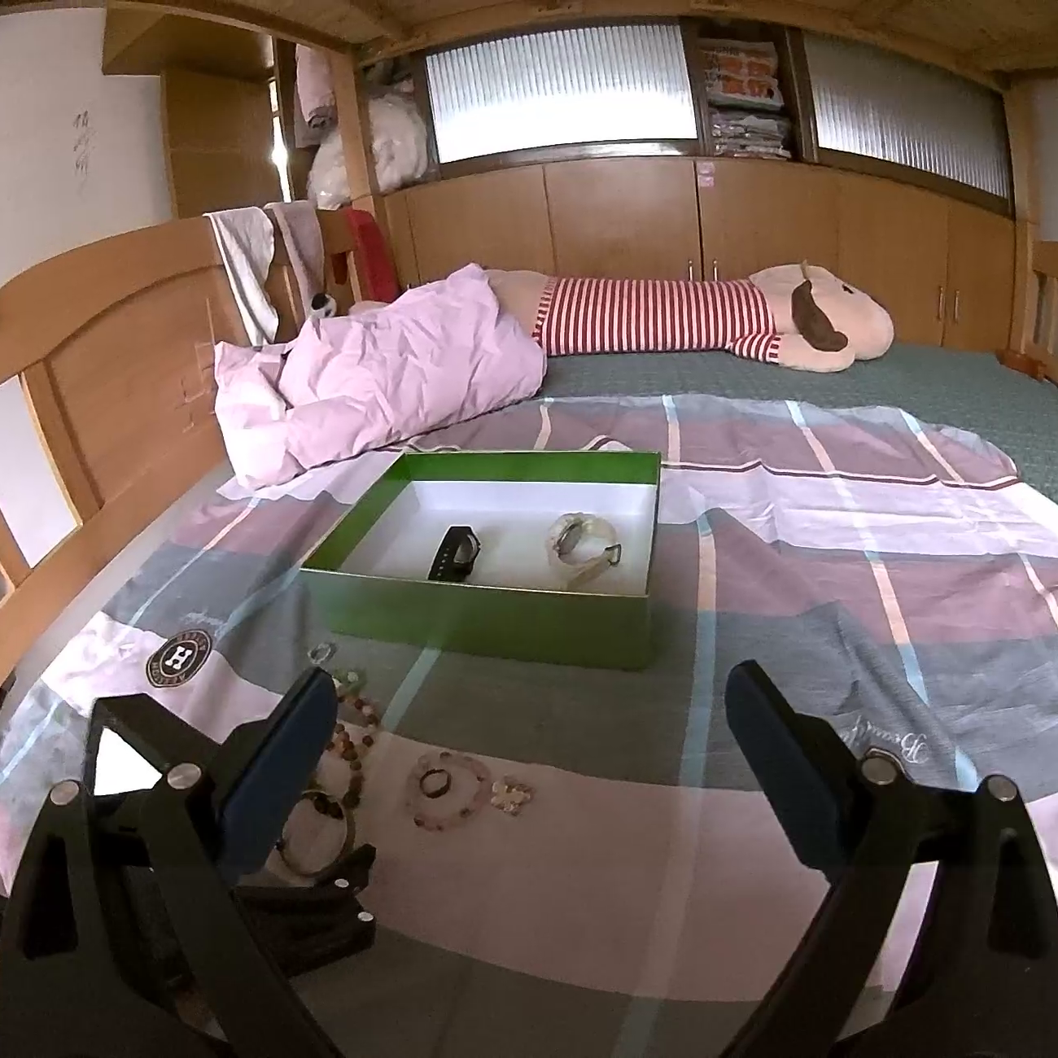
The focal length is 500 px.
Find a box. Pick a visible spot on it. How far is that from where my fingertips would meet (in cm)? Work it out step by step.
Where the fingertips would meet: pixel (538, 668), depth ~ 12.9 cm
Box: pixel (453, 615), depth ~ 35.0 cm
Forward = object depth - fingertip depth = 35.0 - 12.9 = 22.1 cm
Right of the fingertips ~ -5.9 cm
Down from the fingertips ~ 2.4 cm
Straight-line distance = sqrt(forward**2 + right**2 + down**2) = sqrt(22.1**2 + (-5.9)**2 + 2.4**2) = 23.0 cm
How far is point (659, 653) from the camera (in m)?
0.35
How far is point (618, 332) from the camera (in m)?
1.00
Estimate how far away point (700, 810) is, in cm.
24.5
